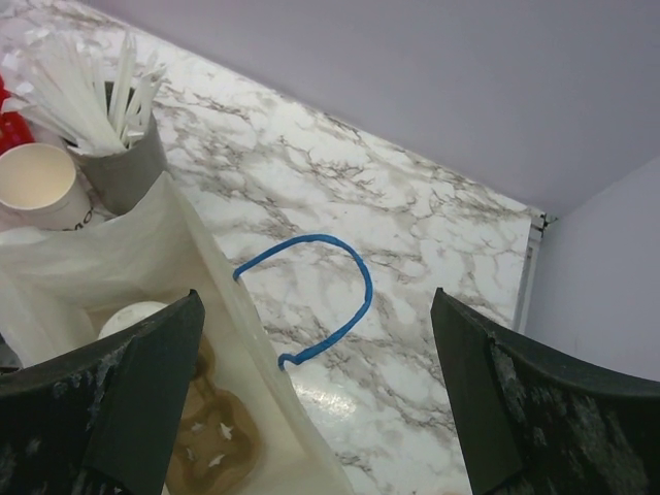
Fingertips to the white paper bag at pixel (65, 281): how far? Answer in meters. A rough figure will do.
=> 0.30 meters
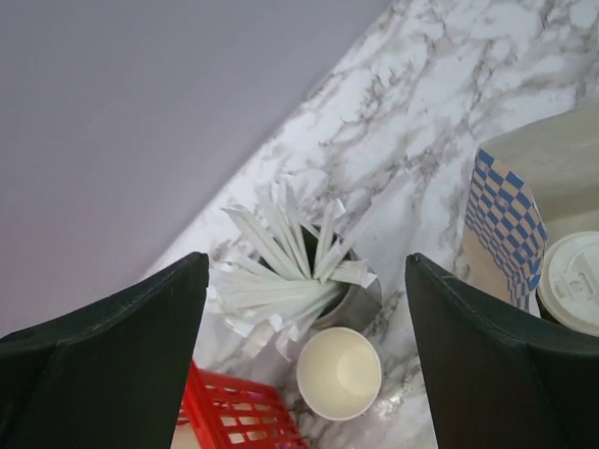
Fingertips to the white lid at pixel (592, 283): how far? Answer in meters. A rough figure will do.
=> 0.30 meters
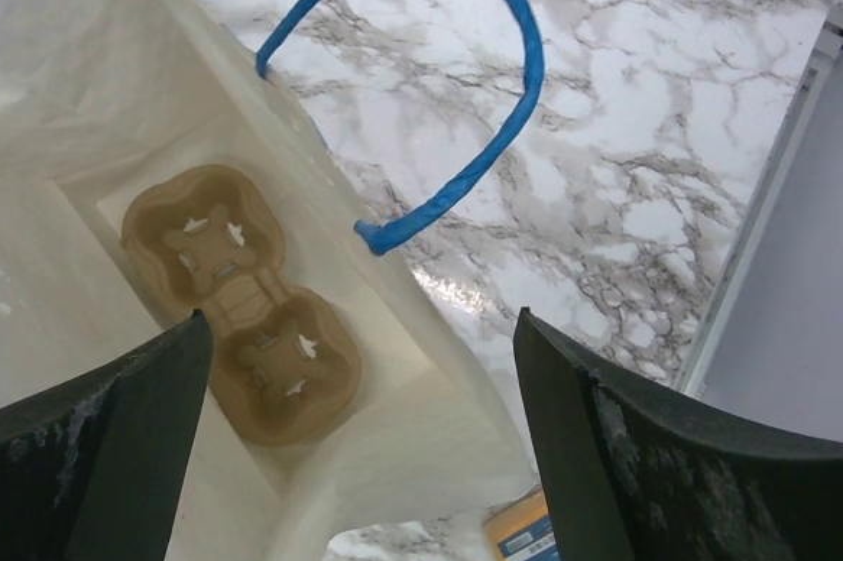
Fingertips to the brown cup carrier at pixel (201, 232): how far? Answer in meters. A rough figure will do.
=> 0.34 meters
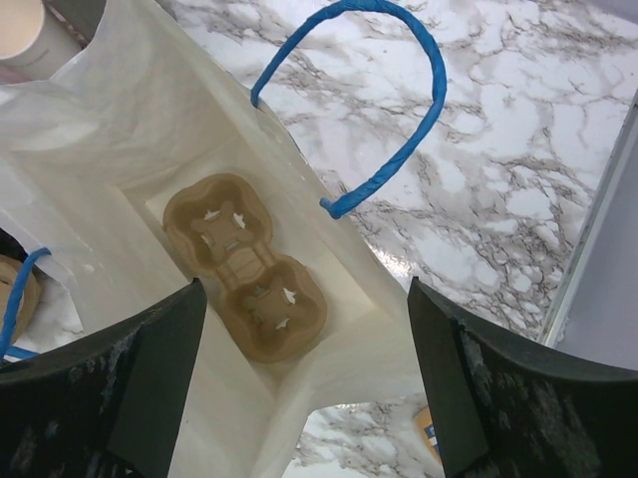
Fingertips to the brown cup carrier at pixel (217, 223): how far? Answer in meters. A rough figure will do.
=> 0.34 meters
